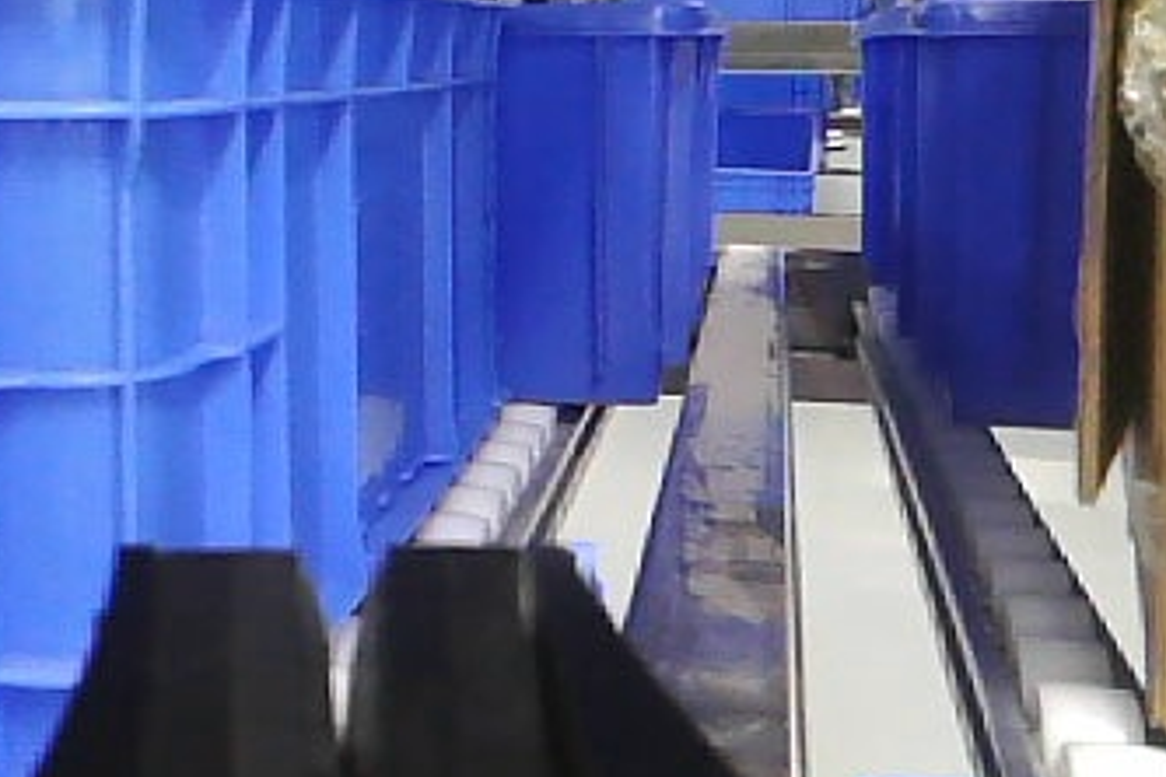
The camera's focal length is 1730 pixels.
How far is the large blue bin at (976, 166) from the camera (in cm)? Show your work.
True span ~ 17.3 cm
Edges: (976, 1), (976, 421)
Apparent span = 421 - 1 = 420 px
Depth = focal length * true span / apparent span = 1730 * 17.3 / 420 = 71.3 cm
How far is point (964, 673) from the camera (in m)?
0.490
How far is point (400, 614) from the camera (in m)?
0.105
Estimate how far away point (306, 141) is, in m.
0.421
